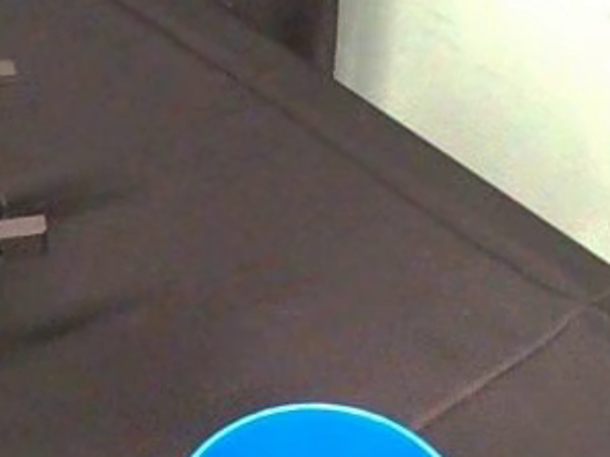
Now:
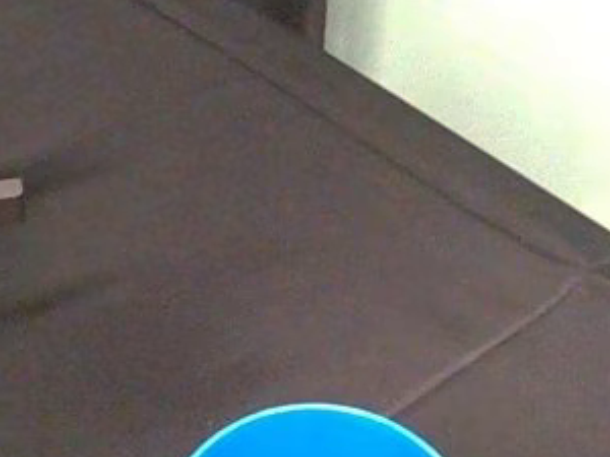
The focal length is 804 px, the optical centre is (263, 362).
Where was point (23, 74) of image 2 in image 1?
[41, 99]
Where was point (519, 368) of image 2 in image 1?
[519, 399]
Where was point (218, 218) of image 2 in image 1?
[230, 246]
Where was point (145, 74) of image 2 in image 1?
[159, 100]
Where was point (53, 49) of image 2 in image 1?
[70, 74]
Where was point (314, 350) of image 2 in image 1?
[321, 378]
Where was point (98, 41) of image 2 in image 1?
[114, 67]
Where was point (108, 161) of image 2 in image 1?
[123, 187]
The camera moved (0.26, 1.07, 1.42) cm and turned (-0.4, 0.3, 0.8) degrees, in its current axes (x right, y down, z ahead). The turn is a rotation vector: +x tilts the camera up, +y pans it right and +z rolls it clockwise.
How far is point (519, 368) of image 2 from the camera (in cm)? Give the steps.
In image 1: (519, 399)
Lens distortion: small
With the camera's turn undone = (519, 399) rotated by (0.4, -0.3, -0.8) degrees = (515, 390)
Parallax in y = 390 − 368 = 22 px
Pixels from centre = 390 − 362 = 28 px
Depth = (focal length × move down − pixels from centre × move ahead) ÷ parallax = (804 × 1.07 − 28 × 1.42) ÷ 22 = (860.28 − 39.76) ÷ 22 = 820.52 ÷ 22 = 37.3 cm
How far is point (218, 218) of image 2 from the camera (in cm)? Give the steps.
In image 1: (230, 246)
Lens distortion: small
With the camera's turn undone = (230, 246) rotated by (0.4, -0.3, -0.8) degrees = (224, 241)
Parallax in y = 241 − 218 = 23 px
Pixels from centre = 241 − 362 = -121 px
Depth = (focal length × move down − pixels from centre × move ahead) ÷ parallax = (804 × 1.07 − (-121) × 1.42) ÷ 23 = (860.28 − (-171.82)) ÷ 23 = 1032.1 ÷ 23 = 44.9 cm
